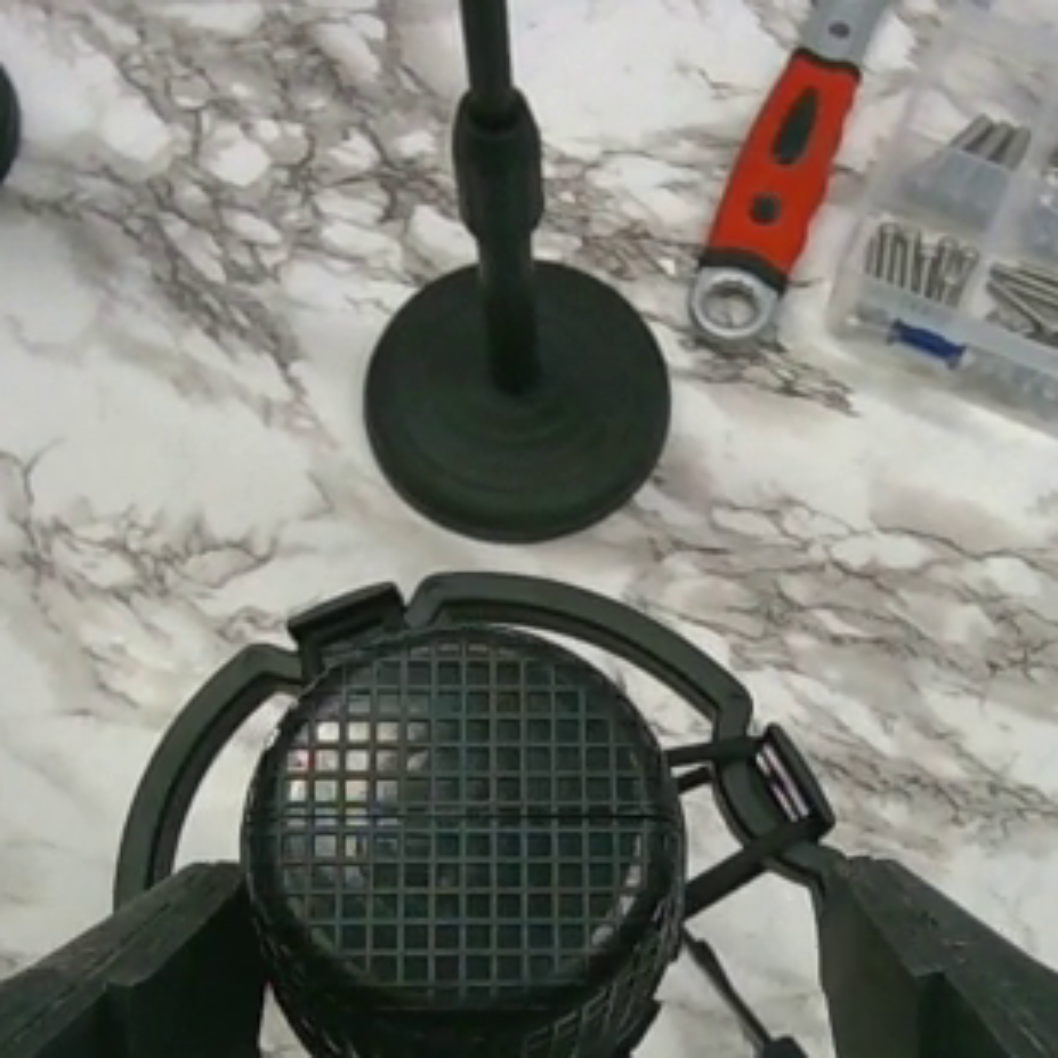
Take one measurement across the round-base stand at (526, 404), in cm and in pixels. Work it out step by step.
Real size ≈ 10.7 cm
Endpoints: (368, 404), (669, 404)
Apparent size = 669 − 368 = 301 px
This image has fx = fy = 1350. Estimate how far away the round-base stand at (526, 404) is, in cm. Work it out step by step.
Distance = focal length × real size / apparent size = 1350 × 10.7 / 301 = 48.0 cm
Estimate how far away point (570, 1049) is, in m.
0.133
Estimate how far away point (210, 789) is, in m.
0.446
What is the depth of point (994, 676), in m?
0.464
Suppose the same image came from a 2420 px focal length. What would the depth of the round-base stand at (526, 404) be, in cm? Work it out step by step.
Distance = focal length × real size / apparent size = 2420 × 10.7 / 301 = 86.0 cm
